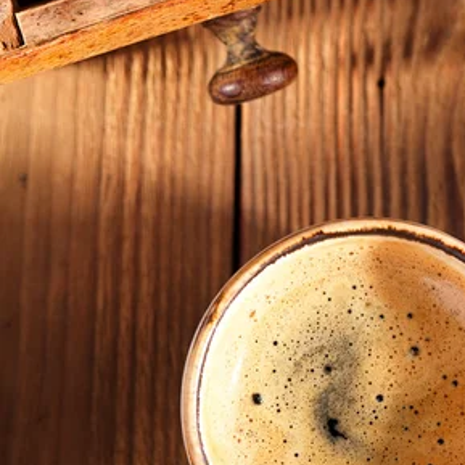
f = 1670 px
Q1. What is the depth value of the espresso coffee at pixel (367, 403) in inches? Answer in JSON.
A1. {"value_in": 16.5}

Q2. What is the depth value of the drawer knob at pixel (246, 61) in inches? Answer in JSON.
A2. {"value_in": 15.9}

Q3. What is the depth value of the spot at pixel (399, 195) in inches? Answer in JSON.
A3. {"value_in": 16.9}

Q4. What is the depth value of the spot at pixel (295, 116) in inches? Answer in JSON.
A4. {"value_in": 17.0}

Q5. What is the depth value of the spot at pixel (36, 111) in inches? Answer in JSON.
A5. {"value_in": 16.9}

